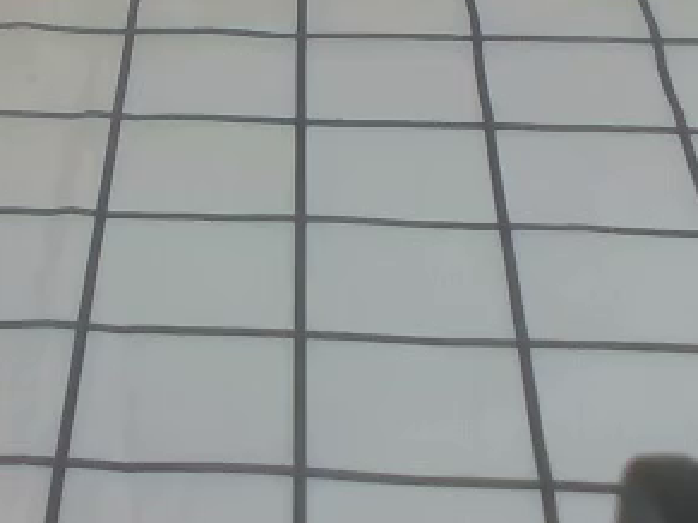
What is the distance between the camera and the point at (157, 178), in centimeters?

Roughly 35.0 cm.

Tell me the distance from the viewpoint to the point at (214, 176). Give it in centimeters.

Roughly 35.2 cm.

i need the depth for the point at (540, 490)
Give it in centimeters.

Roughly 28.5 cm.

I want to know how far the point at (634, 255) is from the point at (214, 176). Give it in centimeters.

Roughly 9.9 cm.

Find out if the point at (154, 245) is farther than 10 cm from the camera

Yes.

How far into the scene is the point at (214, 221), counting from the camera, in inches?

Roughly 13.4 in.

